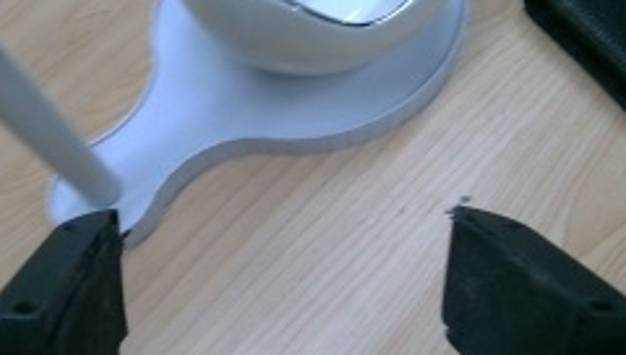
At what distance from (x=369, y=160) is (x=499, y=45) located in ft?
0.298

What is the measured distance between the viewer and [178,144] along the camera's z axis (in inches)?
11.01

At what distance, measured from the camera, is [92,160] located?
243mm

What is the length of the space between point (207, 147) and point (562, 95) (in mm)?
170

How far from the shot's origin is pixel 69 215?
0.265 metres

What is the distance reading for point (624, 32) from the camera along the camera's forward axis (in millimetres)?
285

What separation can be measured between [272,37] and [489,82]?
0.392 ft

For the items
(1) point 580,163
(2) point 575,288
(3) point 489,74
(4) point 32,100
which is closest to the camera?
(2) point 575,288

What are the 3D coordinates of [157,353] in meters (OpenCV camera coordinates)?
(-0.070, 0.080, 0.244)

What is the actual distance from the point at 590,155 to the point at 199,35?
0.657 ft

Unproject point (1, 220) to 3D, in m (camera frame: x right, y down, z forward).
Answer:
(-0.167, 0.022, 0.281)

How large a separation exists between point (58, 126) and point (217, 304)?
0.105 m

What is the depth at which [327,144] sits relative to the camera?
0.281m

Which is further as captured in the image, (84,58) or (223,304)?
(84,58)

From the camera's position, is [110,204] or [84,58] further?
[84,58]

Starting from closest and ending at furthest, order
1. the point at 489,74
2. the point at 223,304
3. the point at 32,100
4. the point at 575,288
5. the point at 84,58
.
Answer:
the point at 575,288 < the point at 32,100 < the point at 223,304 < the point at 489,74 < the point at 84,58

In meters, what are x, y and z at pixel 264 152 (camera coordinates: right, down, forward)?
(-0.025, -0.012, 0.286)

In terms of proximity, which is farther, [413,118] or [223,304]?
[413,118]

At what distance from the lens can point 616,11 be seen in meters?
0.290

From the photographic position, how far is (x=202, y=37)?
308 millimetres

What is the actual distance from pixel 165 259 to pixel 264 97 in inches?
3.73

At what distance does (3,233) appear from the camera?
0.277 m

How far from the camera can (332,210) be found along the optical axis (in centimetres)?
27.1
